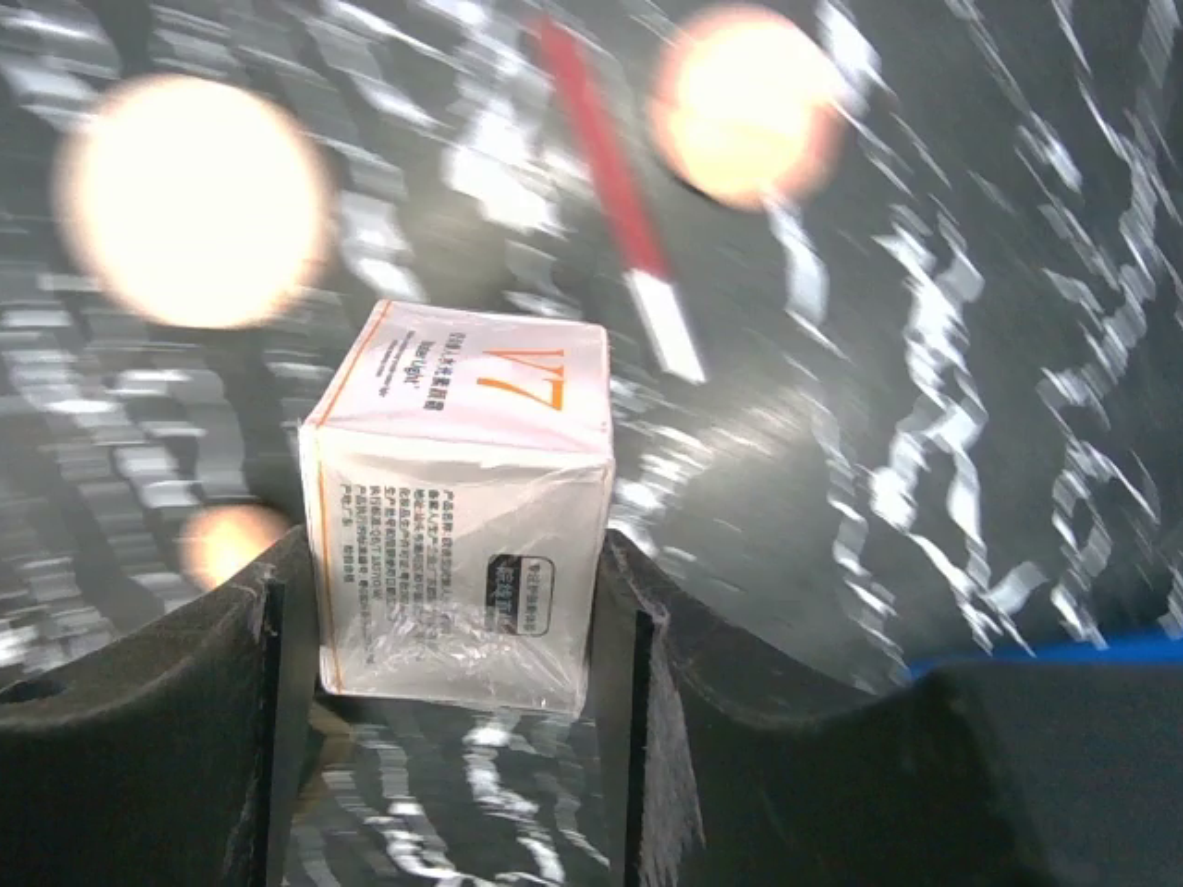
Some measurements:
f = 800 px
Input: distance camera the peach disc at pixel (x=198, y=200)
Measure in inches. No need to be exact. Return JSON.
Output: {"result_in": 11}
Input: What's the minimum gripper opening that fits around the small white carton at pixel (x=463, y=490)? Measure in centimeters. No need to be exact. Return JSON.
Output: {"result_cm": 5}
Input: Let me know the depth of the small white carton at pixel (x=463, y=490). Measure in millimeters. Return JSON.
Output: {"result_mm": 123}
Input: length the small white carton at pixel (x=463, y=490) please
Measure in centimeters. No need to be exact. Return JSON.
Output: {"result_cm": 7}
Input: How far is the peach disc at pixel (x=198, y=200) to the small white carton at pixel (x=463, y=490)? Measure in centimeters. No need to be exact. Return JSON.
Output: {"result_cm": 22}
